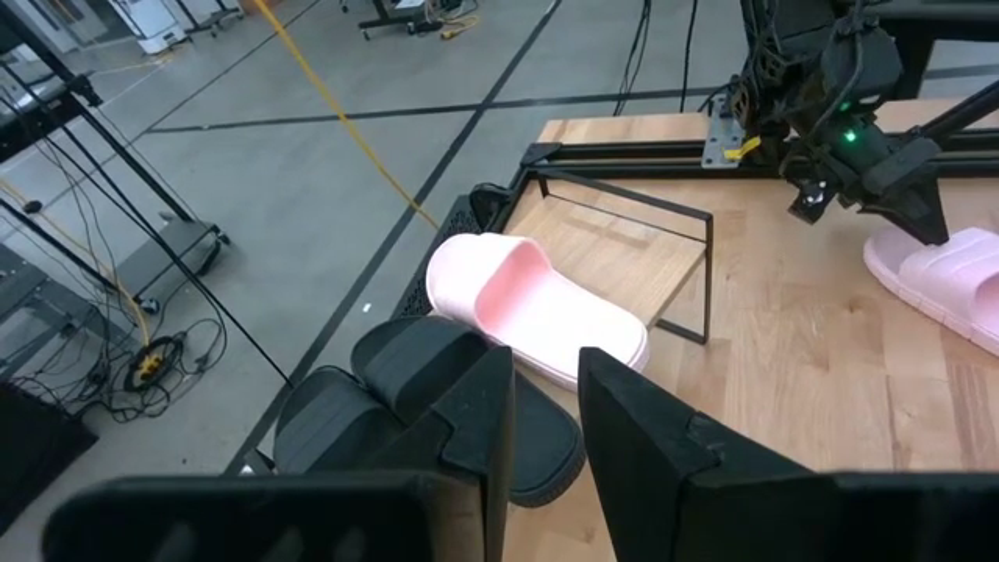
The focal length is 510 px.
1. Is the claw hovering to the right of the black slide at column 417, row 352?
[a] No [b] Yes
b
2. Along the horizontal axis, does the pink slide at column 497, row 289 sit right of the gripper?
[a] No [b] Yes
a
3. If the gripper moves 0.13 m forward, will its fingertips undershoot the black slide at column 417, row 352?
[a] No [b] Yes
b
